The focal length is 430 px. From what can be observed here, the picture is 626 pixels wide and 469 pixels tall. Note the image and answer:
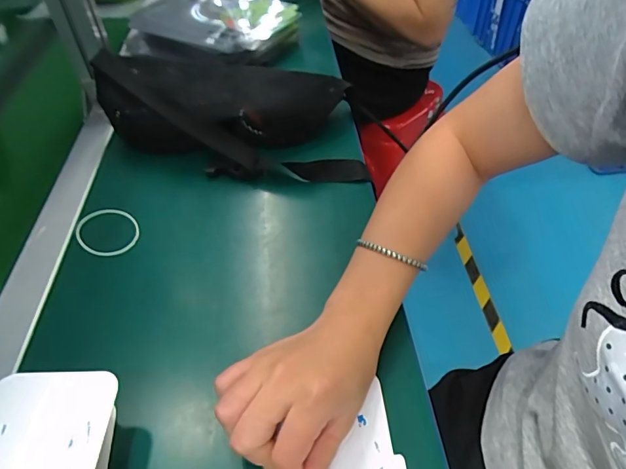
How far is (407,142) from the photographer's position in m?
1.009

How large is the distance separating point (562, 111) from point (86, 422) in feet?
1.116

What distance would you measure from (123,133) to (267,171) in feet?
0.552

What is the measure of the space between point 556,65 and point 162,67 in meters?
0.407

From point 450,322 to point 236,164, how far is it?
2.964 feet

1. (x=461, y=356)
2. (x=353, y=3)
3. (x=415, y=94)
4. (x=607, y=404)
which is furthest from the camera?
(x=461, y=356)

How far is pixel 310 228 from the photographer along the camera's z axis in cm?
42.4

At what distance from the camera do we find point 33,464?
9.13 inches

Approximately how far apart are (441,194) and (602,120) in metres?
0.131

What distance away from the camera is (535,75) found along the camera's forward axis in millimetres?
277

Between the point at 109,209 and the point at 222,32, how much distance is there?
0.315 m

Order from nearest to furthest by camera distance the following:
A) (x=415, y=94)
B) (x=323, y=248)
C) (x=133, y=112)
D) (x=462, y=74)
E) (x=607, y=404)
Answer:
(x=607, y=404) < (x=323, y=248) < (x=133, y=112) < (x=415, y=94) < (x=462, y=74)

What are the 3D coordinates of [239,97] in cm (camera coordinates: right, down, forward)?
(-7.8, -14.6, 46.3)

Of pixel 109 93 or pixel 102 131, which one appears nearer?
pixel 109 93

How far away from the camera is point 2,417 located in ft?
0.812

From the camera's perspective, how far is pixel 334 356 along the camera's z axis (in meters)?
0.275

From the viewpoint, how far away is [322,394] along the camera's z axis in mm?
249

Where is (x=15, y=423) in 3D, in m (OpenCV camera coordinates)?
(-0.168, 0.107, 0.246)

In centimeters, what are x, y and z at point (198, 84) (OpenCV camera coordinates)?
(-12.9, -16.9, 48.7)

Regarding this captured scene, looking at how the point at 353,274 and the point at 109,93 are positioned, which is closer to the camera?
the point at 353,274

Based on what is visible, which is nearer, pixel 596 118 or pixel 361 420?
pixel 596 118

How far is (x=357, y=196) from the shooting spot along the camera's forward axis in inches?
17.87

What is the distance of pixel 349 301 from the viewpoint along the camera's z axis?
0.320 m
